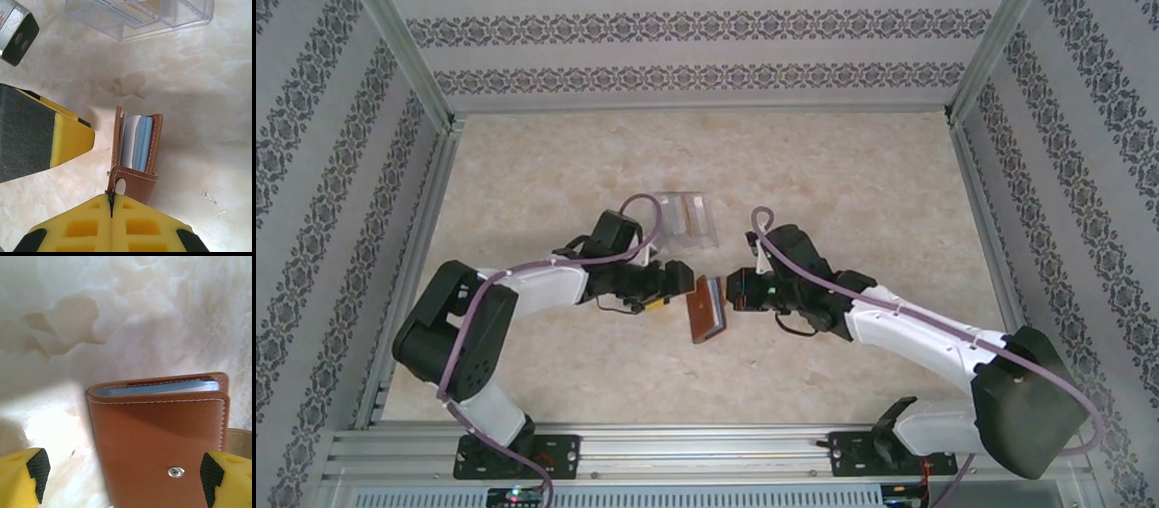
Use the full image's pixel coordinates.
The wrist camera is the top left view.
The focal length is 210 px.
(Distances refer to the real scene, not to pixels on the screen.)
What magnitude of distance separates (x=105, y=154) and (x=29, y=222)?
0.16 m

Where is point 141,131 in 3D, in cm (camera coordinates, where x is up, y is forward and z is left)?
(-0.4, 14.1, -1.0)

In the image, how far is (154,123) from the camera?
0.14 metres

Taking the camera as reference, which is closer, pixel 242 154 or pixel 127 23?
pixel 242 154

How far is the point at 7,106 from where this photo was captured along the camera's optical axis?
11.6cm

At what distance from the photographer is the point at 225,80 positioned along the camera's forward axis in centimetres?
17.4

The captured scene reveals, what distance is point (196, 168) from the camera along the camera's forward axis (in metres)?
0.18

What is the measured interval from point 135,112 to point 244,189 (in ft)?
0.37

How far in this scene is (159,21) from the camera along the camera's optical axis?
0.20 m

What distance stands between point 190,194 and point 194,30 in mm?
146

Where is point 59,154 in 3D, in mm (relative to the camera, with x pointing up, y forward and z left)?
(-18, 128, 42)

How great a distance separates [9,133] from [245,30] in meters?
0.19

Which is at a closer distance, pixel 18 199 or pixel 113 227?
pixel 113 227

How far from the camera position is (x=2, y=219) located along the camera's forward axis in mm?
314

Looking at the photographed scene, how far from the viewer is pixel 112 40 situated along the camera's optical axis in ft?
0.79

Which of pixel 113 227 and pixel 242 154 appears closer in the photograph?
pixel 113 227

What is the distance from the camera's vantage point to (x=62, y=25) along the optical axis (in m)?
0.29
